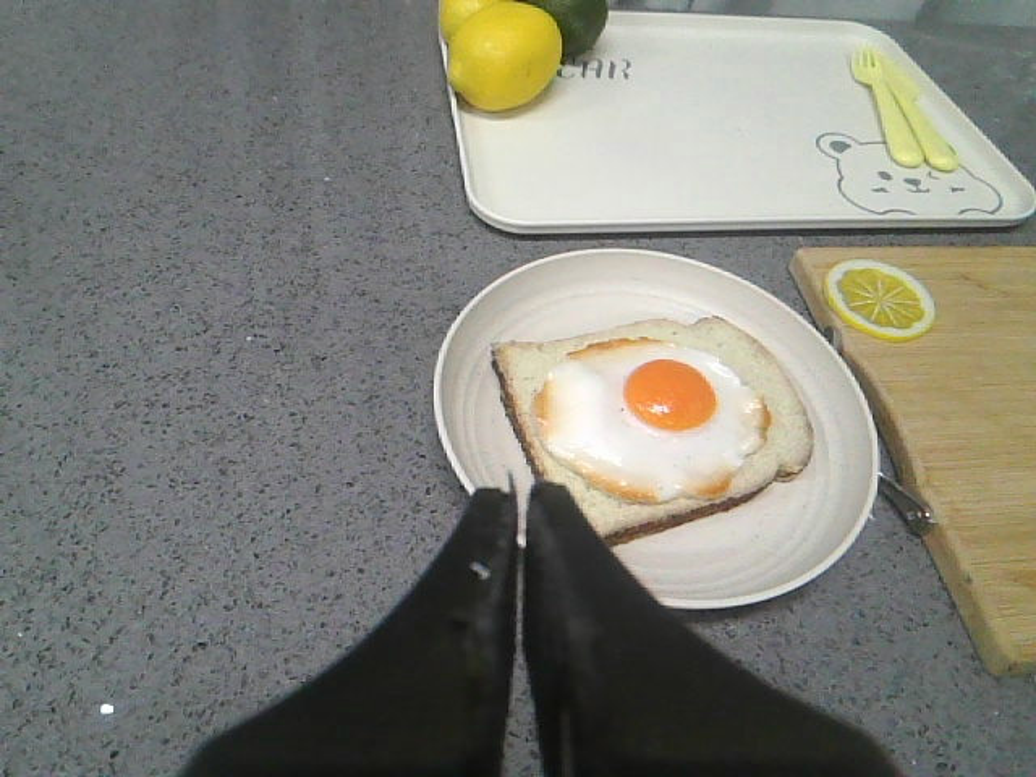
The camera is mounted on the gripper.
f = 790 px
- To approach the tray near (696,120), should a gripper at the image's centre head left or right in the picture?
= right
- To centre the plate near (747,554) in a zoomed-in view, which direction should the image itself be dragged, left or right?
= left
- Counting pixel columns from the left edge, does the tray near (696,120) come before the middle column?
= no
